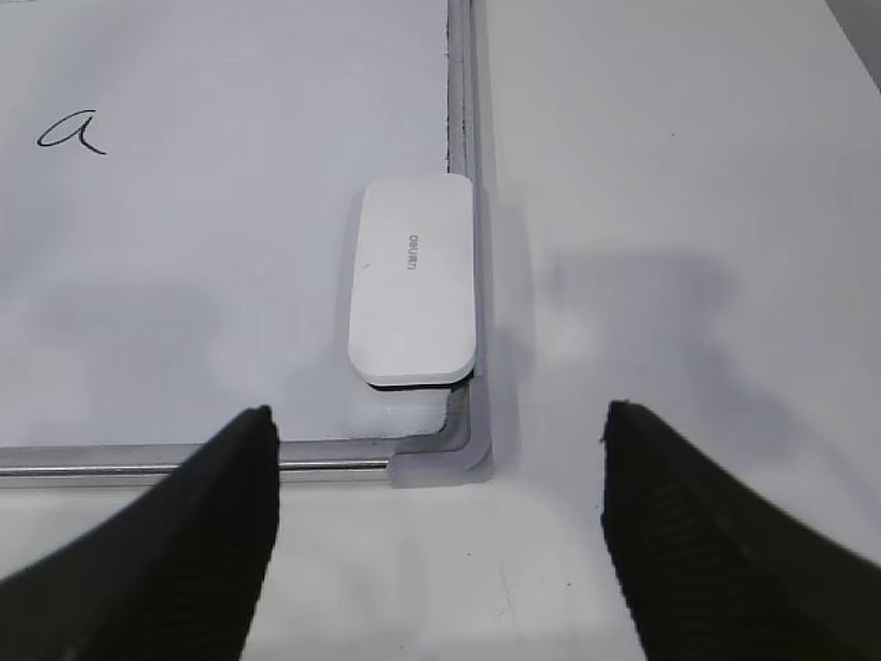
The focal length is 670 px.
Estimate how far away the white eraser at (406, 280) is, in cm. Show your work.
Actual size ≈ 5.9 cm
Endpoints: (354, 280), (474, 280)
Size in pixels = 474 − 354 = 120 px
Depth = focal length × actual size ÷ size in pixels = 670 × 5.9 ÷ 120 = 32.9 cm
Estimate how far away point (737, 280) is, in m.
0.36
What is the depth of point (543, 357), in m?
0.34
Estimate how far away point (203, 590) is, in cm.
8.6
